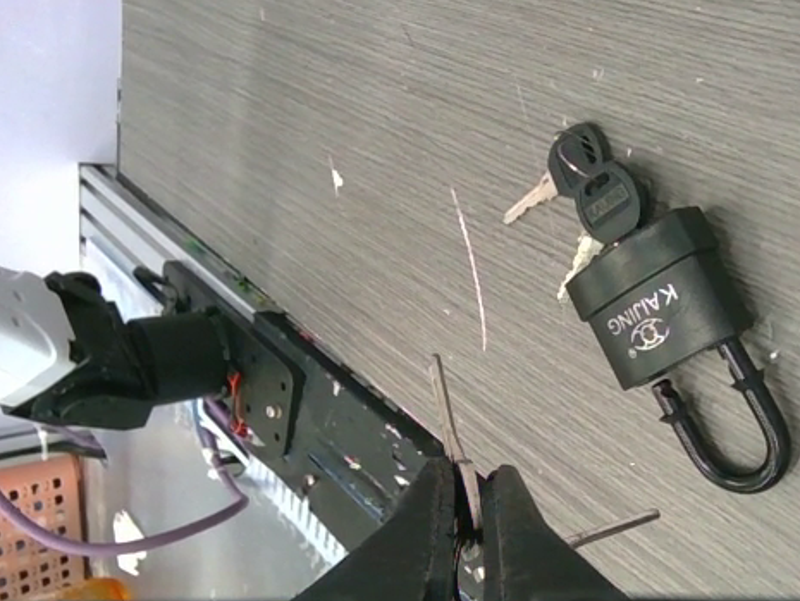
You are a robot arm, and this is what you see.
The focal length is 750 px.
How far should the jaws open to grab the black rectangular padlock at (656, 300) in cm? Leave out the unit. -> 5.2
